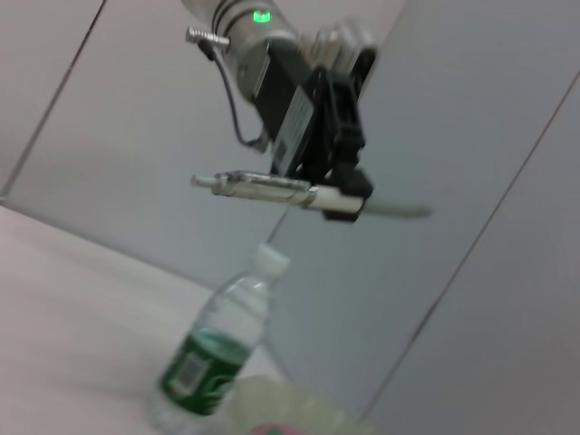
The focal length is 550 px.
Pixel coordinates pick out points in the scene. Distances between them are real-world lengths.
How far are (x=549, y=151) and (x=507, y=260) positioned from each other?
0.408 ft

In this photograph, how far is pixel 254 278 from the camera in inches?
18.84

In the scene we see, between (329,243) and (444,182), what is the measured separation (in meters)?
0.21

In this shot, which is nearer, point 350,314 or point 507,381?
point 507,381

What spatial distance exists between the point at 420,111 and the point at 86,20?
0.47 metres

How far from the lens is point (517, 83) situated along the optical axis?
65.3 centimetres

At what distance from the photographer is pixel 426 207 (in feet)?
2.25

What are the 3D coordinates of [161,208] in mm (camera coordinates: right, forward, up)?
(-213, 872, 15)

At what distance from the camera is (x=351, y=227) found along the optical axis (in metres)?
0.79

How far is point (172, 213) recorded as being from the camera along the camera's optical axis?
88.3 cm

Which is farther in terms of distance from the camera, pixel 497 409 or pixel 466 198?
pixel 466 198

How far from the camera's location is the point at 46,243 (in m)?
0.73

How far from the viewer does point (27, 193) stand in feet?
2.59

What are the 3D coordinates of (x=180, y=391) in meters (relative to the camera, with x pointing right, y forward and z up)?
(-0.097, 0.467, -0.147)

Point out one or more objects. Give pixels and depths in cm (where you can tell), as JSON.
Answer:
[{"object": "pen", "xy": [264, 186]}, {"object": "bottle", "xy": [218, 354], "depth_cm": 46.5}]

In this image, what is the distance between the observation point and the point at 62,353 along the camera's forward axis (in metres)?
0.50

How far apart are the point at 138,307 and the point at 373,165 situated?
385 mm

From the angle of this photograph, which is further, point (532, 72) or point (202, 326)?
point (532, 72)
